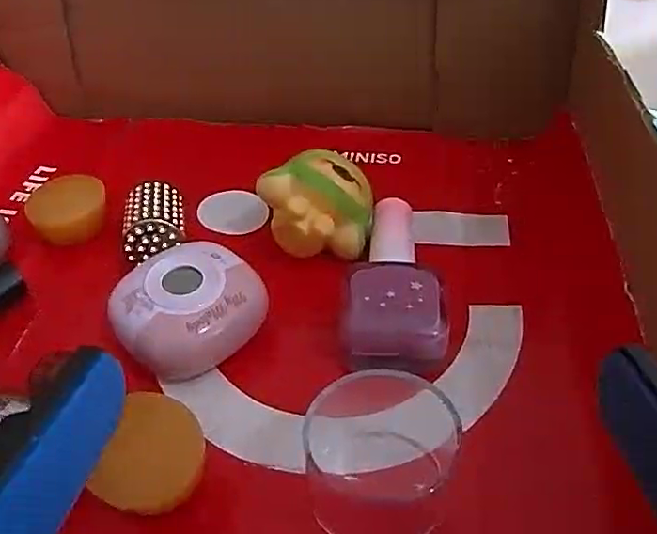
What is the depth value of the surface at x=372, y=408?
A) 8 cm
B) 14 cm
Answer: B) 14 cm
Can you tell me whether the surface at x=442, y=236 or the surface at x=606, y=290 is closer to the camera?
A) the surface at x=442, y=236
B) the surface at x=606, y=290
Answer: B) the surface at x=606, y=290
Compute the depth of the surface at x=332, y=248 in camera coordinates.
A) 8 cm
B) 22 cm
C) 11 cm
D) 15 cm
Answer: B) 22 cm
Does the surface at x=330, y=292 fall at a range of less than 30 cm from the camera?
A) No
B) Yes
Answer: B) Yes
